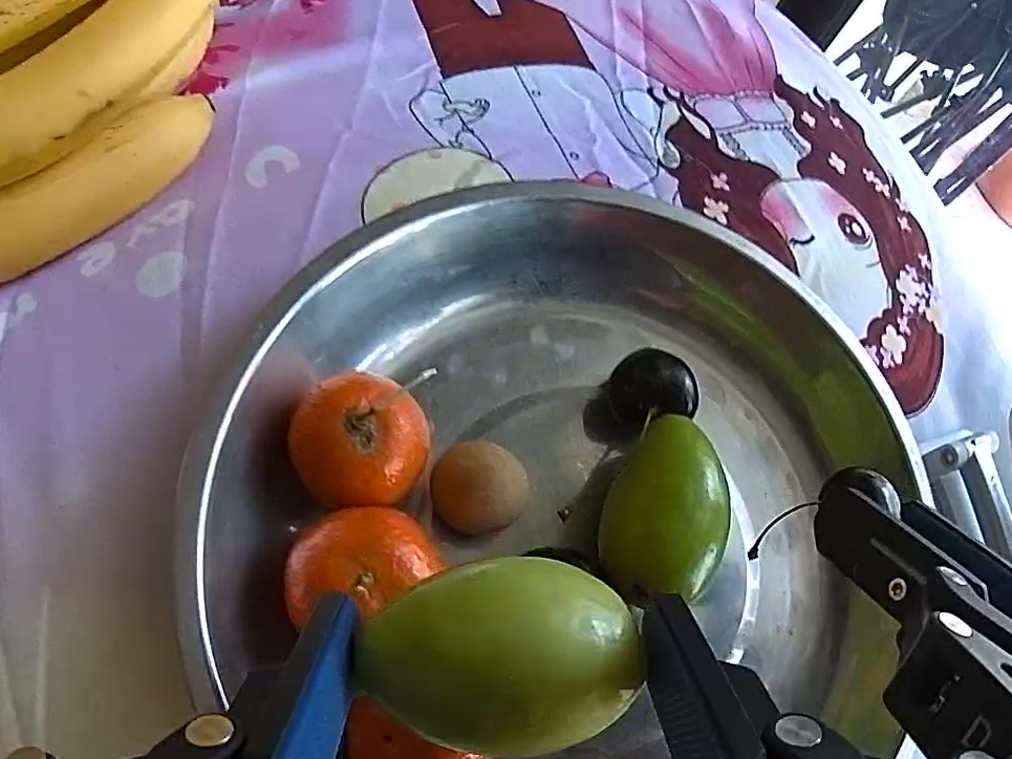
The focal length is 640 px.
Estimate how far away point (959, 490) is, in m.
0.231
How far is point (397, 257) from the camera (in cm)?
18.0
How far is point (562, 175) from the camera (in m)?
0.234
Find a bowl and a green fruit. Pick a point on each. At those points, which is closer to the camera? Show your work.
Bowl: pixel (519, 288), depth ≈ 20.9 cm
Green fruit: pixel (508, 652), depth ≈ 10.1 cm
Compare the depths: 10.1 < 20.9
Answer: green fruit
